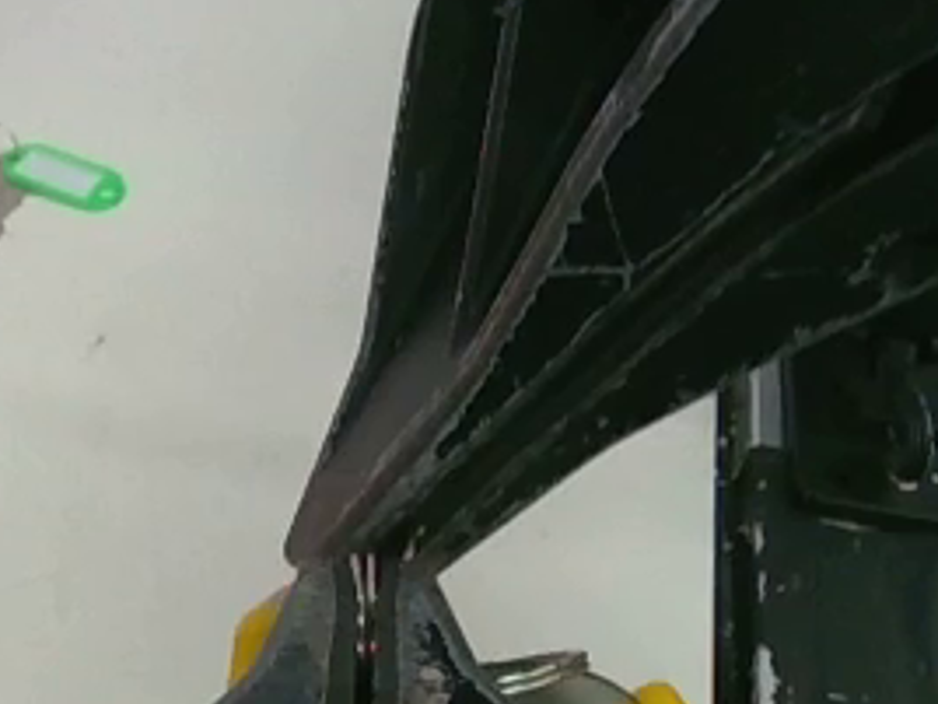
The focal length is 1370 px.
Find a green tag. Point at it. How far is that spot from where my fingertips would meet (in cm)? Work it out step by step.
Where the fingertips would meet: pixel (367, 587), depth: about 14.9 cm
Green tag: pixel (43, 169), depth: about 50.7 cm
Ahead = object depth - fingertip depth = 50.7 - 14.9 = 35.8 cm
Right of the fingertips: about -12.6 cm
Down from the fingertips: about -10.9 cm
Straight-line distance = sqrt(ahead^2 + right^2 + down^2) = sqrt(35.8^2 + (-12.6)^2 + (-10.9)^2) = 39.5 cm
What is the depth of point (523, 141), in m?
0.15
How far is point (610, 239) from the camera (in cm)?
13.1
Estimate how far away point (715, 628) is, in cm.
41.3
